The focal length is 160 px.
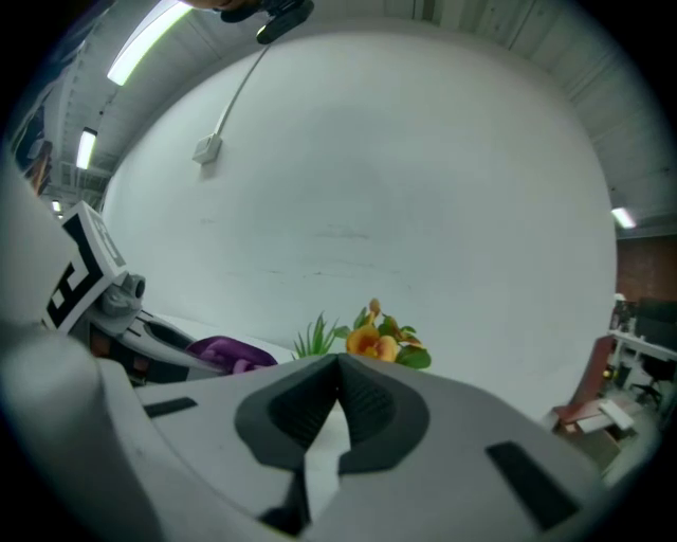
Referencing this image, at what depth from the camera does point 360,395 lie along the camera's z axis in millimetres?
72

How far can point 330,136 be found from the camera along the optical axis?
12.85 inches

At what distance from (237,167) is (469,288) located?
2.228 feet

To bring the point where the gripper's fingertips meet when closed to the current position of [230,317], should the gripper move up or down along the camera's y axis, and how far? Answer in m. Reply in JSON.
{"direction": "down", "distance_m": 0.069}

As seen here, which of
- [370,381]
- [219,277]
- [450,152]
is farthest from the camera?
[219,277]

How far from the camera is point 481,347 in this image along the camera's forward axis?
28.9cm

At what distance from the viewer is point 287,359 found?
286 mm

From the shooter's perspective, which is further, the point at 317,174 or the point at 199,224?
the point at 199,224

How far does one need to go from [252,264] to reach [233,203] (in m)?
0.186

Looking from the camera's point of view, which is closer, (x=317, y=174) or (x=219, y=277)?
(x=317, y=174)

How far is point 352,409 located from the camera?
7.7cm

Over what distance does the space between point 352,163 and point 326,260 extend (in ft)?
0.765

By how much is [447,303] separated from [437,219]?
182 millimetres

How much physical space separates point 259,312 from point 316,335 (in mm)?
239

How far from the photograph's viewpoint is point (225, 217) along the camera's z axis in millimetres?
379

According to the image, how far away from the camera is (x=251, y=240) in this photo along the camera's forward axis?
36.8cm

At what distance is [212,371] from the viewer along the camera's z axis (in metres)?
0.103

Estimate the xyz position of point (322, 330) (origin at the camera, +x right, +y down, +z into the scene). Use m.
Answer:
(-0.023, 0.076, 0.201)

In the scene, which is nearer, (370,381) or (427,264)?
(370,381)

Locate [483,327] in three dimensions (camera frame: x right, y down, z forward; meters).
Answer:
(0.339, 0.129, 0.289)

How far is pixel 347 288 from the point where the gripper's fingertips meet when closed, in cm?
23.1

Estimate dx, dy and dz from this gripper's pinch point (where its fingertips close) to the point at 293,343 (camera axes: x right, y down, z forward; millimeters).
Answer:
(-102, 115, 246)

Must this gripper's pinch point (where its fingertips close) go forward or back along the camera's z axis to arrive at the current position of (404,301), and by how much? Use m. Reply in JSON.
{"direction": "forward", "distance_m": 0.211}

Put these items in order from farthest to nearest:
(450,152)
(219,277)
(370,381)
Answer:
(219,277)
(450,152)
(370,381)

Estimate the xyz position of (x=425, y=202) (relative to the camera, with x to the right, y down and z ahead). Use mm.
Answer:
(186, -152, 305)

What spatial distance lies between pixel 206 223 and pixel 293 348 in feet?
1.453

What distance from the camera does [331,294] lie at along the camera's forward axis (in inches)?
13.41
